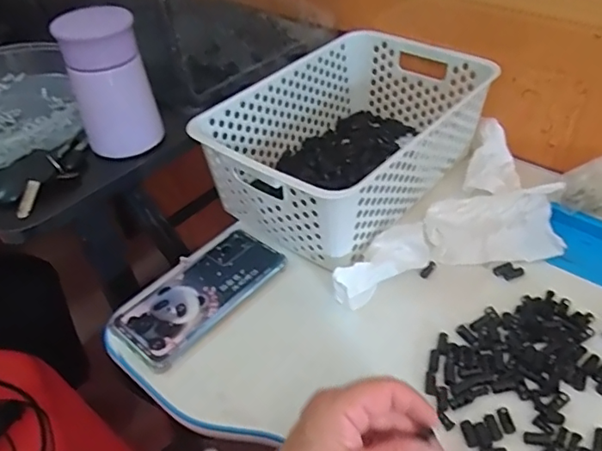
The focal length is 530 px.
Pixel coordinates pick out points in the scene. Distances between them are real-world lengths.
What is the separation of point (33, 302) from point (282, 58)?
572 millimetres

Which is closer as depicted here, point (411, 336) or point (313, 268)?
point (411, 336)

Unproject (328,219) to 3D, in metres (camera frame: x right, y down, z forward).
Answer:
(0.025, -0.005, 0.476)

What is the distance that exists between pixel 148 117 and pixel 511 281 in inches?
15.63

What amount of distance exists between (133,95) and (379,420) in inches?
14.67

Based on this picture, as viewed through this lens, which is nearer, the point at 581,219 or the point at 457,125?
the point at 581,219

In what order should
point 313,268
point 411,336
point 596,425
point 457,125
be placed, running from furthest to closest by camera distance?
1. point 457,125
2. point 313,268
3. point 411,336
4. point 596,425

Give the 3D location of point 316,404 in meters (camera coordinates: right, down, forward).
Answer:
(0.010, 0.115, 0.340)

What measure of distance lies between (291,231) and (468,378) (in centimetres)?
21.0

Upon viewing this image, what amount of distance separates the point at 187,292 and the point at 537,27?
0.464m

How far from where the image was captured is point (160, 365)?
0.452m

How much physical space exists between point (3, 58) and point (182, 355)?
0.473 m

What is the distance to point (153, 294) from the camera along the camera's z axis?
1.675ft

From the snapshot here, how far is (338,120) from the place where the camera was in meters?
0.738

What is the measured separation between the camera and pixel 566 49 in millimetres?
562

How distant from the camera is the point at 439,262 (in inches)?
20.70

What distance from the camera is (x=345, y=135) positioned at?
71.4cm

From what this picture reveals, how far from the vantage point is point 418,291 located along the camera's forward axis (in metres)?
0.500

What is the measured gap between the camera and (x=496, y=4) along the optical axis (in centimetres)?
59.2

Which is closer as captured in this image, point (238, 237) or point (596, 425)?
point (596, 425)

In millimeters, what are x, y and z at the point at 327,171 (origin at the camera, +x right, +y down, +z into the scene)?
(31, -64, 627)

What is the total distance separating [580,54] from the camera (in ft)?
1.825

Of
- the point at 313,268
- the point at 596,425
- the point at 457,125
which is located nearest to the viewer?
the point at 596,425
